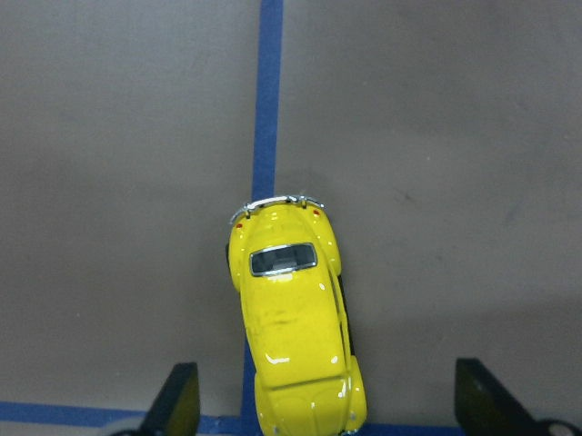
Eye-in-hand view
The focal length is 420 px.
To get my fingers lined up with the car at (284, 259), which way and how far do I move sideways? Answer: Roughly 1.5 centimeters left.
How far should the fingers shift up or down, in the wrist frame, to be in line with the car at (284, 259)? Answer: I'd say 4.0 centimeters up.
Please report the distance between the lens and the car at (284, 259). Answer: 16.7 centimeters.
